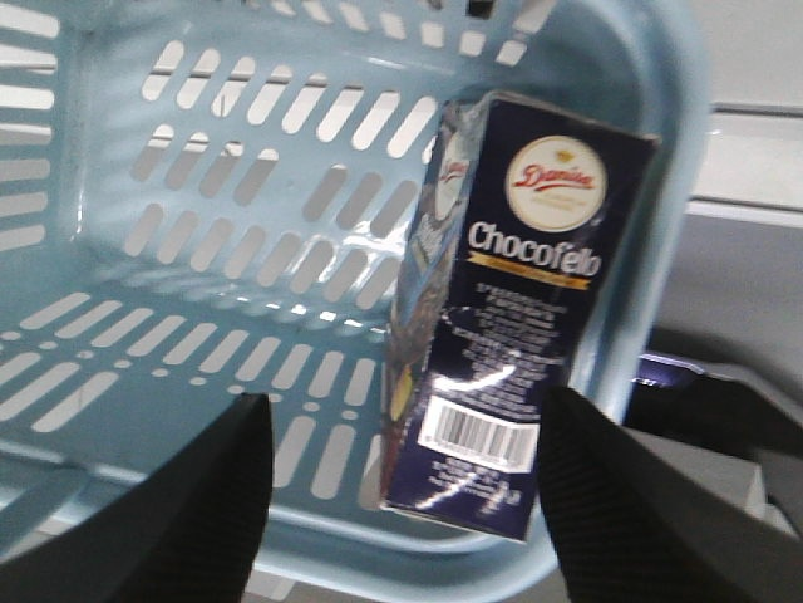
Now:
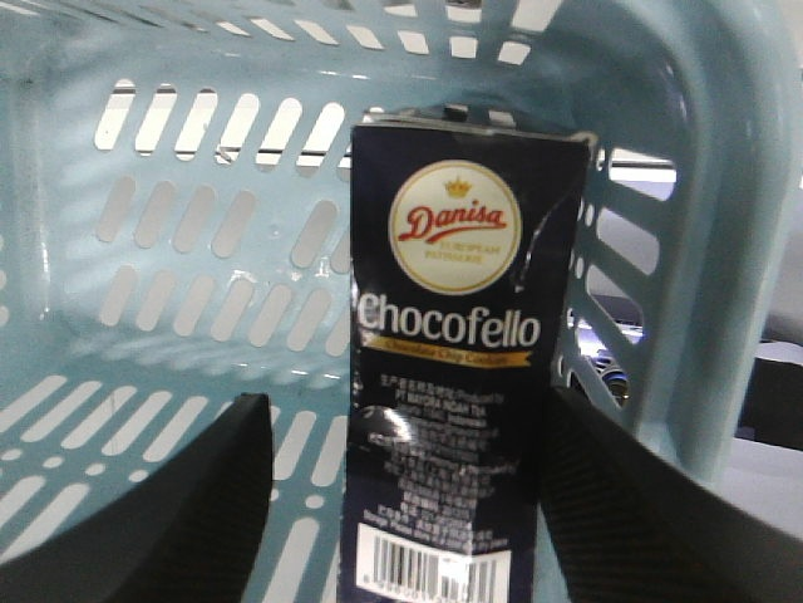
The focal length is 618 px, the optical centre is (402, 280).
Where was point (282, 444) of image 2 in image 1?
[283, 365]
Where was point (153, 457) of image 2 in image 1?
[172, 362]
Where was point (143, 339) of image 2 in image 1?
[162, 271]
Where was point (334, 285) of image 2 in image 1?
[338, 241]
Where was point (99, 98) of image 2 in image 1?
[151, 55]
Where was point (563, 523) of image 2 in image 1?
on the gripper
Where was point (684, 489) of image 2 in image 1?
on the gripper
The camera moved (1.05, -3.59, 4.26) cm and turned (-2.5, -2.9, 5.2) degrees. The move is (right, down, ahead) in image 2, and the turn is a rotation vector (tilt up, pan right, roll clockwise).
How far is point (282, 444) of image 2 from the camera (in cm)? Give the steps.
Same point in image 1: (283, 365)
Lens distortion: small
Without the rotation = (283, 365) rotated by (2.5, 2.9, -5.2) degrees = (323, 346)
Shift in y = 346 - 444 = -98 px
Pixels from centre = 346 - 280 = 66 px
Depth = (focal length × move down - pixels from centre × move ahead) / shift = (618 × (-3.59) - 66 × 4.26) / (-98) = (-2218.62 - 281.16) / (-98) = -2499.78 / (-98) = 25.5 cm
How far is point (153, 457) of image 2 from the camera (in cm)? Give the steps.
Same point in image 1: (172, 362)
Lens distortion: small
Without the rotation = (172, 362) rotated by (2.5, 2.9, -5.2) degrees = (215, 352)
Shift in y = 352 - 457 = -105 px
Pixels from centre = 352 - 280 = 72 px
Depth = (focal length × move down - pixels from centre × move ahead) / shift = (618 × (-3.59) - 72 × 4.26) / (-105) = (-2218.62 - 306.72) / (-105) = -2525.34 / (-105) = 24.1 cm
